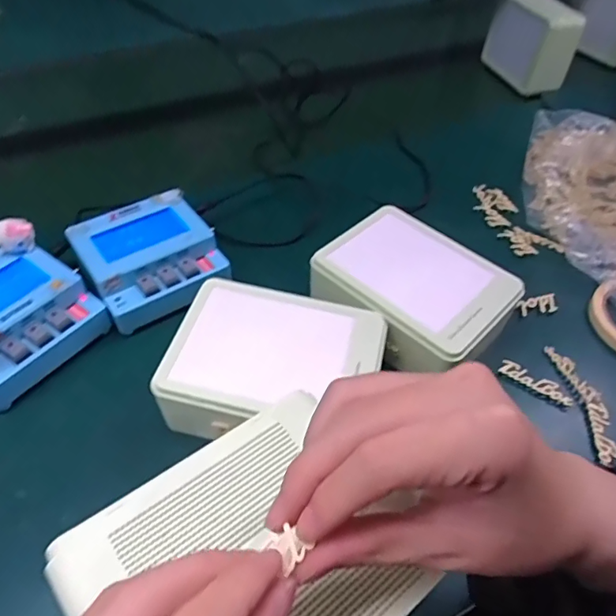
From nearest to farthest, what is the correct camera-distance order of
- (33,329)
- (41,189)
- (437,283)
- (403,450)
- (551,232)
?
(403,450)
(33,329)
(437,283)
(551,232)
(41,189)

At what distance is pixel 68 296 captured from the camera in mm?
392

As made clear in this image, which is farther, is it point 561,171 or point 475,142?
point 475,142

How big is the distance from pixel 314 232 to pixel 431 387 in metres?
0.37

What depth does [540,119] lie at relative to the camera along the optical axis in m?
0.66

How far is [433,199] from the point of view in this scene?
1.785 ft

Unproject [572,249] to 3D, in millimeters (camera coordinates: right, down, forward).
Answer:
(253, -56, 485)

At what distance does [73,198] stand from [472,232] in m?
0.48

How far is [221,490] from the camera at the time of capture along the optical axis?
22.7 cm

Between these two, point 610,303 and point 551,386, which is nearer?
point 551,386

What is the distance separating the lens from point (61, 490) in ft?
1.08

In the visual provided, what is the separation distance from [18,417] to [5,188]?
351mm

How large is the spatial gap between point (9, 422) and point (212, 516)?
21.9 centimetres

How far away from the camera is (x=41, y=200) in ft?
2.03

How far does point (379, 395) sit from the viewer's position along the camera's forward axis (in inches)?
7.12

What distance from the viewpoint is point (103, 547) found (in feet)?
0.69

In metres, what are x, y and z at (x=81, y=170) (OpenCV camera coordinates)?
(-0.284, -0.172, 0.637)

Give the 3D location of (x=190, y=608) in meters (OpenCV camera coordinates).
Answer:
(-0.032, 0.081, 0.138)

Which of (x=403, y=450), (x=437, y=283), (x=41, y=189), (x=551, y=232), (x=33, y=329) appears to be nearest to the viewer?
(x=403, y=450)

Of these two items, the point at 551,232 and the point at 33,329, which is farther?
the point at 551,232

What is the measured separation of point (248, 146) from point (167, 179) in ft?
0.40

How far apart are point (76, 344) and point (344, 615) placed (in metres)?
0.28

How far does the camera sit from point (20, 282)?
1.250ft
